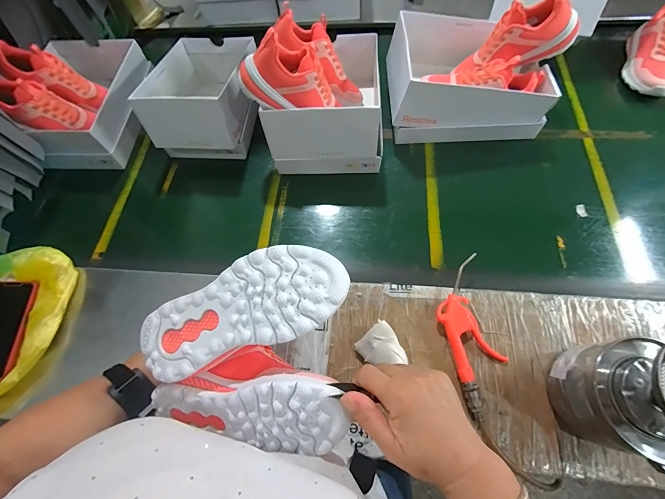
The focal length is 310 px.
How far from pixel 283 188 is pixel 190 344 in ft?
1.497

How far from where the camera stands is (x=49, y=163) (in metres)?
0.721

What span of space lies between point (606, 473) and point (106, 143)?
3.541ft

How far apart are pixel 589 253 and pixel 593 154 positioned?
10.12 inches

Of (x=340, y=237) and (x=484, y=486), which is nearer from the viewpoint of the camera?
(x=484, y=486)

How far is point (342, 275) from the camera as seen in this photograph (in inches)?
11.55

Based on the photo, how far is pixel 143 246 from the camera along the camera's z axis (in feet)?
2.218

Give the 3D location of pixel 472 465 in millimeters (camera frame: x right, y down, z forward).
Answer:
(109, 168, 243)

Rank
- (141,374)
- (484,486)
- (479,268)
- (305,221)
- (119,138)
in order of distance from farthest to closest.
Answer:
(119,138) > (305,221) > (479,268) > (141,374) > (484,486)

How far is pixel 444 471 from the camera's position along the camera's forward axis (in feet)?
0.790

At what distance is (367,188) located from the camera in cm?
71.1

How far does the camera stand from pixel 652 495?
1028mm

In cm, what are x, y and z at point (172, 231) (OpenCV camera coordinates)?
(-35.5, -4.1, 69.2)

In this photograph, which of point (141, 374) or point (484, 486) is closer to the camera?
point (484, 486)

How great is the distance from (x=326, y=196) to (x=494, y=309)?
1.333ft

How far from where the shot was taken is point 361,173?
708 mm

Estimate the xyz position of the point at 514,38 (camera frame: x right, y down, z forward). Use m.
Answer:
(0.362, -0.419, 0.621)

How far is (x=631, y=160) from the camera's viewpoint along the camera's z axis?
689mm

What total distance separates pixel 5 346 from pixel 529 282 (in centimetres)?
95.5

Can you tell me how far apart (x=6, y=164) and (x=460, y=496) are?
86.2 cm

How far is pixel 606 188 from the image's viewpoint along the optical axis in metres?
0.667

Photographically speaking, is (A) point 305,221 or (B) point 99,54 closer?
(A) point 305,221

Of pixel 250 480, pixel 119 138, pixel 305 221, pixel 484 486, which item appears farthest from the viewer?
pixel 119 138
